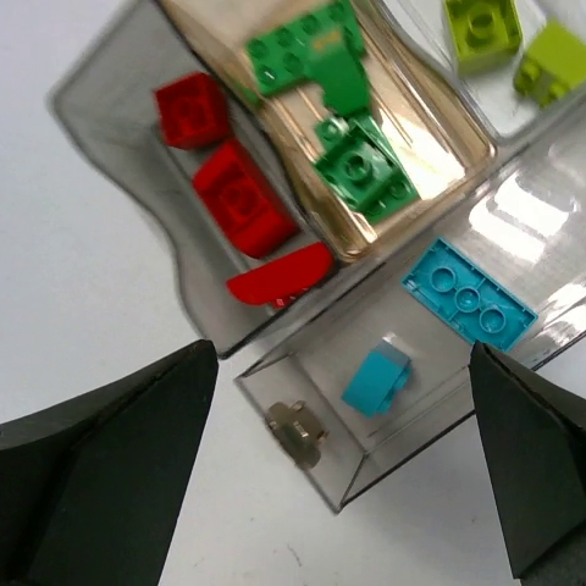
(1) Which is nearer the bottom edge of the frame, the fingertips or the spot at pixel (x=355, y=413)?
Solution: The spot at pixel (x=355, y=413) is closer to the bottom edge than the fingertips.
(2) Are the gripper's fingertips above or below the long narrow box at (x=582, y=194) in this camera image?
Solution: The gripper's fingertips appear below the long narrow box at (x=582, y=194) in the camera image.
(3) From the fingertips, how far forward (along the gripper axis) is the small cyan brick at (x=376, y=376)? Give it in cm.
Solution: 4.2 cm.
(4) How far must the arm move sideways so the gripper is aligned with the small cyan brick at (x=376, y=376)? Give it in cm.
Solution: 1.3 cm to the right to line up with the small cyan brick at (x=376, y=376).
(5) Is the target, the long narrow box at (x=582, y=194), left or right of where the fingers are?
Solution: Should be right.
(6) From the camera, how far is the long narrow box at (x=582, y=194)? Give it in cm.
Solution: The camera is 24.7 cm from the long narrow box at (x=582, y=194).
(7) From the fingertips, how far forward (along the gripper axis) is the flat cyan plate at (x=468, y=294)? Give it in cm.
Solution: Roughly 7.6 cm.
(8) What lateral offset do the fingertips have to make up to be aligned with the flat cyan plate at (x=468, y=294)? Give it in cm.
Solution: Approximately 6.0 cm to the right.
